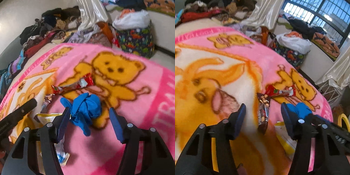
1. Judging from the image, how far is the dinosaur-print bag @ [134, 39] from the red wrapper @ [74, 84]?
around 926 millimetres
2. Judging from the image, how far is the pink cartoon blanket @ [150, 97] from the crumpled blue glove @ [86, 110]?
around 130 millimetres
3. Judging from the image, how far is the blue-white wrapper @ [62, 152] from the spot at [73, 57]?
around 290 millimetres
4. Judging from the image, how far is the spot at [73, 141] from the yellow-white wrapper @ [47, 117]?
around 68 millimetres
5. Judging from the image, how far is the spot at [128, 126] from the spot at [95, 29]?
around 1317 millimetres
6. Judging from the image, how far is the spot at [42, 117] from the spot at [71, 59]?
around 221 millimetres
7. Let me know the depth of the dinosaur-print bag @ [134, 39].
around 700 millimetres
